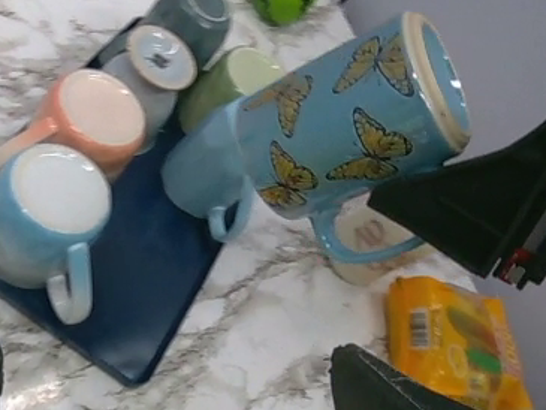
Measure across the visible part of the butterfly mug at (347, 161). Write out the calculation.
Physical span ≈ 12.2 cm
Edge pixels: (267, 203), (464, 102)
Apparent span = √((464 - 267)² + (203 - 102)²) = 221 px
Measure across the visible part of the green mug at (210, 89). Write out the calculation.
Physical span ≈ 10.6 cm
Edge pixels: (179, 109), (269, 55)
Apparent span = √((269 - 179)² + (109 - 55)²) = 105 px
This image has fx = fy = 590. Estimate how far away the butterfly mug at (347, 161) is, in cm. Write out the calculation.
Distance from the camera = focal length · physical span / apparent span = 590 · 12.2 / 221 = 32.6 cm
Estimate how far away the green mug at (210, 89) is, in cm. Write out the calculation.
Distance from the camera = focal length · physical span / apparent span = 590 · 10.6 / 105 = 59.6 cm
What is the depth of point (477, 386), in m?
0.632
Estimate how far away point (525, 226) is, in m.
0.289
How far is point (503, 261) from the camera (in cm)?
30.0
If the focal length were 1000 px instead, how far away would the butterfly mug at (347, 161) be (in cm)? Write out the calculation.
Distance from the camera = focal length · physical span / apparent span = 1000 · 12.2 / 221 = 55.2 cm
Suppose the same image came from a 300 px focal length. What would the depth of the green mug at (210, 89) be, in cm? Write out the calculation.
Distance from the camera = focal length · physical span / apparent span = 300 · 10.6 / 105 = 30.3 cm
